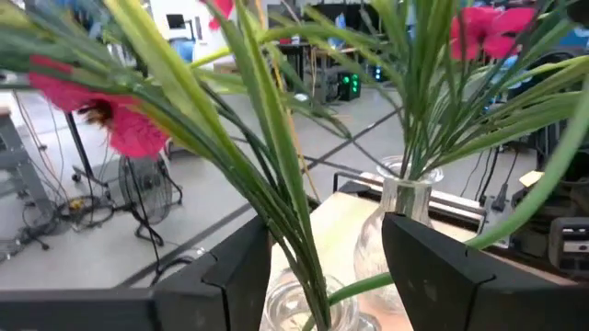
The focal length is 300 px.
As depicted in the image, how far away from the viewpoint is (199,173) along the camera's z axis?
9.350ft

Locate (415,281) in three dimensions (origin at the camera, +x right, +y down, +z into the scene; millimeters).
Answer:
(33, 31, 82)

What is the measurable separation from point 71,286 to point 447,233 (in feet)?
6.42

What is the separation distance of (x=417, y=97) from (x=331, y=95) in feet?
16.54

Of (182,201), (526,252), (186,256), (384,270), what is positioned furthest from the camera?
(182,201)

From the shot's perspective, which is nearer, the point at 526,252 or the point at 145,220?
the point at 526,252

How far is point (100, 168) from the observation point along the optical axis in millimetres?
2674

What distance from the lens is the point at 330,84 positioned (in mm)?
5010

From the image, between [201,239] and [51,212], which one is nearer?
[201,239]

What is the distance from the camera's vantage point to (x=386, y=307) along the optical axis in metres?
0.26

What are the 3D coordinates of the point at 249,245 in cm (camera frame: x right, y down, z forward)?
(-1.2, 2.0, 7.8)

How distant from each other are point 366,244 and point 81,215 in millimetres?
2567

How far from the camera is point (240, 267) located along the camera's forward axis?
6.8 cm

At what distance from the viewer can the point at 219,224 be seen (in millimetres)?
2120

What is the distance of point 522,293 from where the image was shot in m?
0.05

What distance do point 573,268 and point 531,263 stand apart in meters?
0.25

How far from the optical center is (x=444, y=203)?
2.221ft
